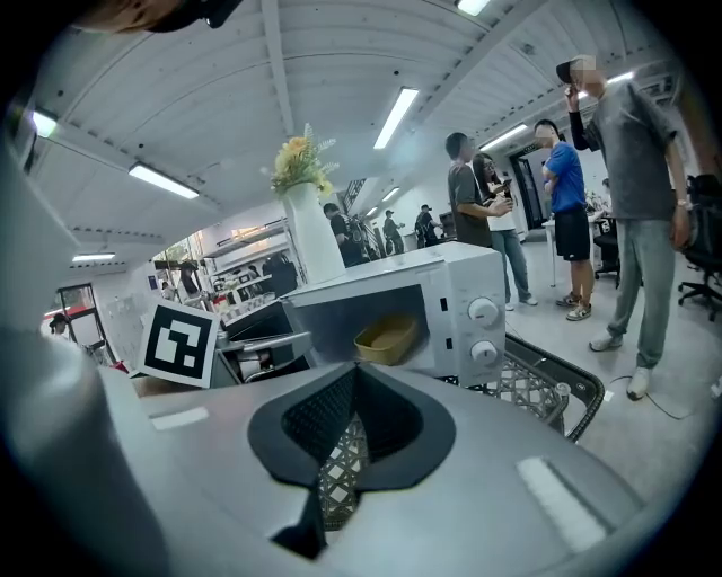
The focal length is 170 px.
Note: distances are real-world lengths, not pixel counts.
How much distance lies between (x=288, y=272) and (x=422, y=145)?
365.7cm

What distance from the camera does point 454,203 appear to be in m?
0.95

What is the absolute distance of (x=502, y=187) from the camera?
1139 millimetres

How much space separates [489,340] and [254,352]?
32.2 cm

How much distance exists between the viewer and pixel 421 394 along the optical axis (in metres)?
0.07

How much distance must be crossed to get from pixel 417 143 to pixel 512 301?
3306 mm

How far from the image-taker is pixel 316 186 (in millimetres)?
376

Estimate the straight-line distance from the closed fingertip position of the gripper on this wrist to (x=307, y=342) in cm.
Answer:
12.0

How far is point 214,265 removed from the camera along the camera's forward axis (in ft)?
10.58

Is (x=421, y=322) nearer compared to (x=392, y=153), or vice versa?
(x=421, y=322)

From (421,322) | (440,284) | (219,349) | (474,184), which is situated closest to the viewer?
(219,349)

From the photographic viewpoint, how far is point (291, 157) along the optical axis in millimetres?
297

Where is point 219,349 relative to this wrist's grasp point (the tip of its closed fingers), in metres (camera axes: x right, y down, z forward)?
(-0.118, 0.006, 0.013)

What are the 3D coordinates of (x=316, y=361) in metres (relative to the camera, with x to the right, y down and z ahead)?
(-0.109, 0.195, 0.394)

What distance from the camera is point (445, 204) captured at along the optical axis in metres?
3.53

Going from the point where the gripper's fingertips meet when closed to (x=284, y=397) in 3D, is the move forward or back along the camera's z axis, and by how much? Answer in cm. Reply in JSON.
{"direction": "back", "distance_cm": 4.8}

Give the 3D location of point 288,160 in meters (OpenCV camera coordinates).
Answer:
(-0.156, -0.265, 0.305)

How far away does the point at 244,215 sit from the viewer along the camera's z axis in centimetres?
338.2

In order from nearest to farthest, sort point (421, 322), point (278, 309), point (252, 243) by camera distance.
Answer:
point (278, 309), point (421, 322), point (252, 243)

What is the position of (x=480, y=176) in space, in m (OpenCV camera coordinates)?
(1.106, -0.989, 1.229)

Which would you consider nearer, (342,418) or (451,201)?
(342,418)

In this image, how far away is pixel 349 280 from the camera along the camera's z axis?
1.032 feet

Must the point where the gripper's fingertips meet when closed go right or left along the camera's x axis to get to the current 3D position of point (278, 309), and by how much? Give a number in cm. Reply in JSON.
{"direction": "left", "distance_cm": 16.9}

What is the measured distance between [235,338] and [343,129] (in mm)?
3074

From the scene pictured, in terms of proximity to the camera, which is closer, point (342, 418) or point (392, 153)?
point (342, 418)

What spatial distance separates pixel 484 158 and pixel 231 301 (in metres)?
3.18

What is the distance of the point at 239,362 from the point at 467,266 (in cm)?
29.3
